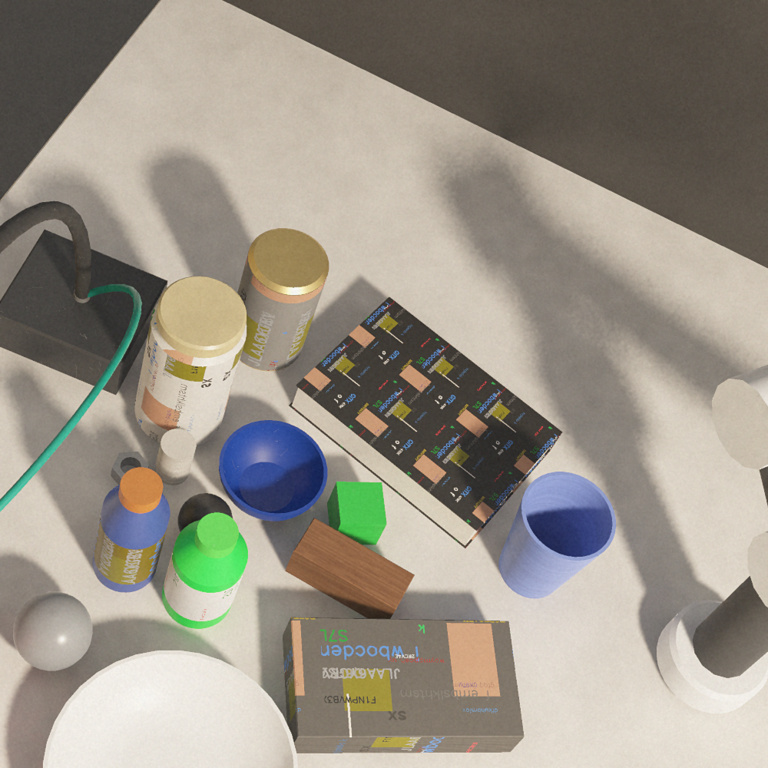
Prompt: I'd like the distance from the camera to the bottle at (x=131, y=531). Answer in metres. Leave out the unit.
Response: 1.09

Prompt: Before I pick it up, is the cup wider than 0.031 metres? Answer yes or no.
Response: Yes

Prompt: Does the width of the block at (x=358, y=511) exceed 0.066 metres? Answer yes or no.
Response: No

